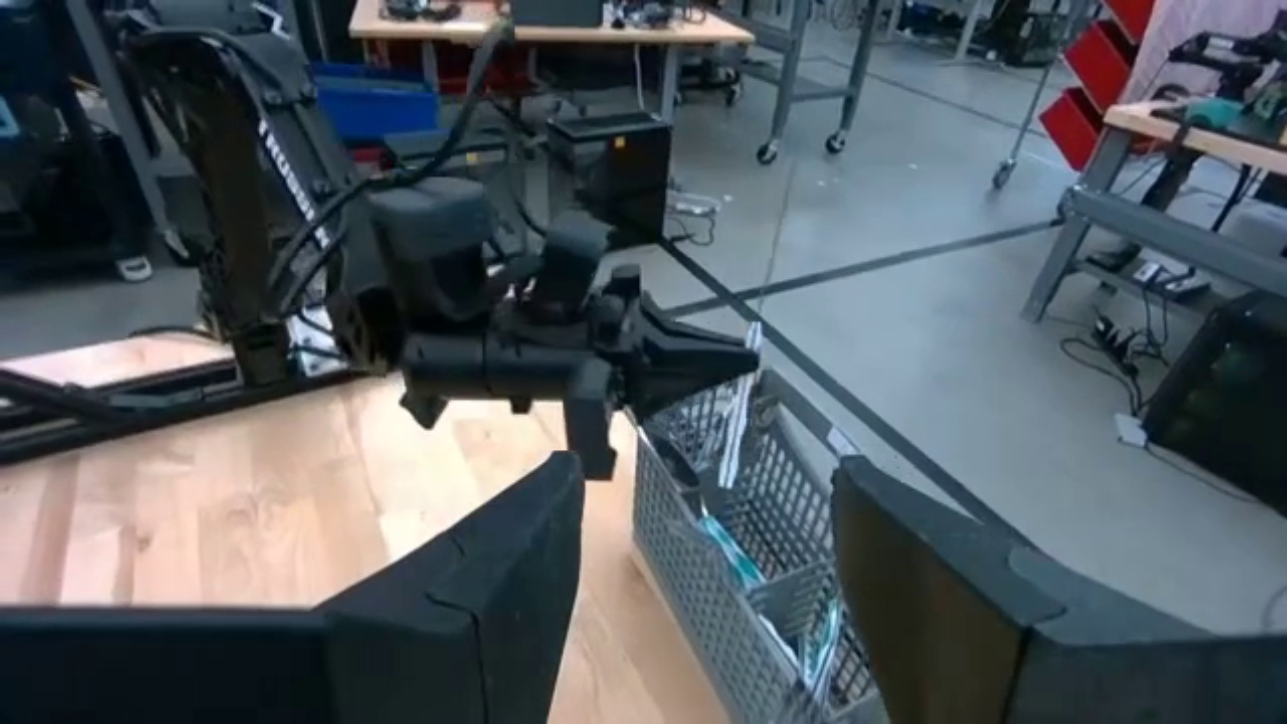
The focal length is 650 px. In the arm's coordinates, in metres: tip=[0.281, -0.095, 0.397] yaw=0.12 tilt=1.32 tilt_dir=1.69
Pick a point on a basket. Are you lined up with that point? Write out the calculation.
Basket: pixel (771, 511)
Going straight down, the gripper lands: below the picture
Error right in the picture ≈ 0.094 m
Error up in the picture ≈ 0.284 m
Picture right, in the arm's axes = (cos(yaw), sin(yaw)) = (cos(0.12), sin(0.12)) = (0.993, 0.120)
Picture up, in the arm's axes = (-sin(yaw), cos(yaw)) = (-0.120, 0.993)
Move = error right × picture right + error up × picture up = 0.094 × (0.993, 0.120) + 0.284 × (-0.120, 0.993) = (0.059, 0.293) m
New position = tip + move = (0.281, -0.095) + (0.059, 0.293) = (0.340, 0.198) m
Length of the move = √(0.059² + 0.293²) = 0.299 m
Lined up (within 0.02 m)? 0.299 ≥ 0.02, so no
